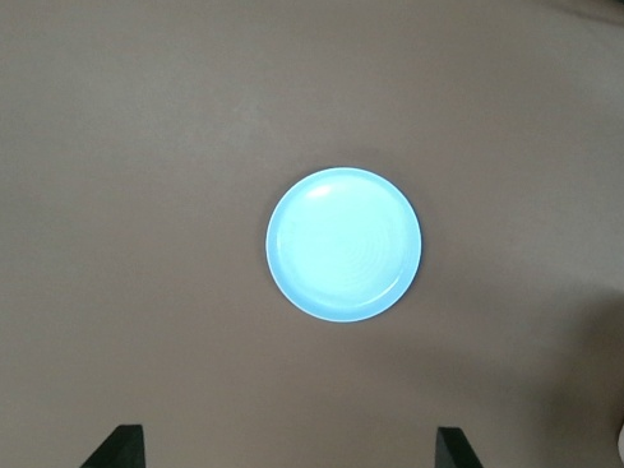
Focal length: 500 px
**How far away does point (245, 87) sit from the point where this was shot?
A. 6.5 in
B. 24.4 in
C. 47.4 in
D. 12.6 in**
B.

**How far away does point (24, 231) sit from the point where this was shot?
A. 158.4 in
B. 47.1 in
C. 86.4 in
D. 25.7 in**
D.

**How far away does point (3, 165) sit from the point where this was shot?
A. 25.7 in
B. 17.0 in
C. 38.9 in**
A.

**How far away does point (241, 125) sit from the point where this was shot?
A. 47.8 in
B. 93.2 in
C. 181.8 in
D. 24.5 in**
D.

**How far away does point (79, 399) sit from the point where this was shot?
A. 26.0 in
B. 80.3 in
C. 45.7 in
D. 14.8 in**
A.

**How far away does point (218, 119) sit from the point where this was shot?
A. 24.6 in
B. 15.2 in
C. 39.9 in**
A.

